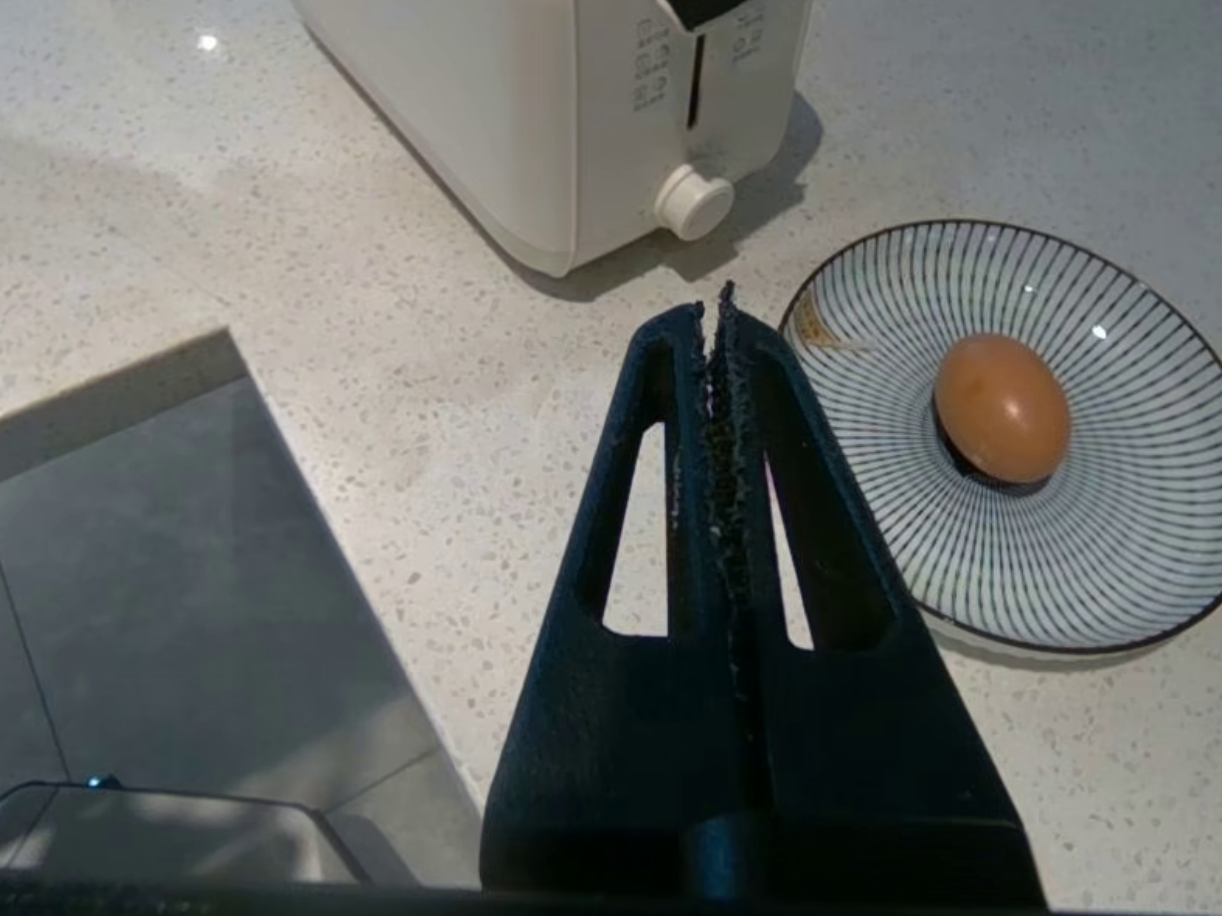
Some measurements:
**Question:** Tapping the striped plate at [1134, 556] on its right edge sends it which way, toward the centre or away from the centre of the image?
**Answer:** toward the centre

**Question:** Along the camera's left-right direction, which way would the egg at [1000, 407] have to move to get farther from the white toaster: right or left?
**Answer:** right

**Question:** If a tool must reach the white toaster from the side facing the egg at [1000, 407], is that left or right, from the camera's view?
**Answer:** right

